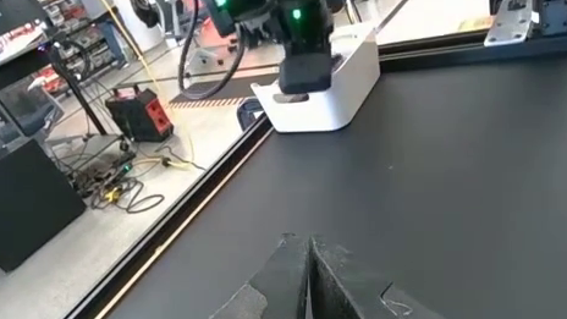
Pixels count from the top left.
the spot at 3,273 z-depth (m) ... 2.29
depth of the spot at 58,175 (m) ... 2.47
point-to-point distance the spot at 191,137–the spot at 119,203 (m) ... 0.76
